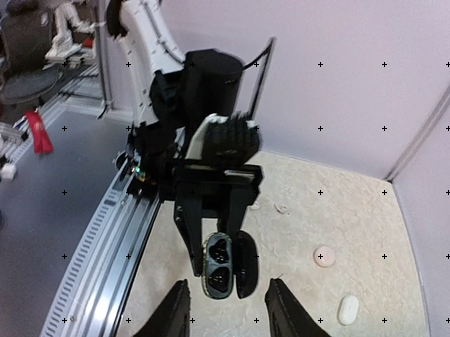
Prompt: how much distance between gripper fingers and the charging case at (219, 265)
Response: 7.9 centimetres from the fingertips.

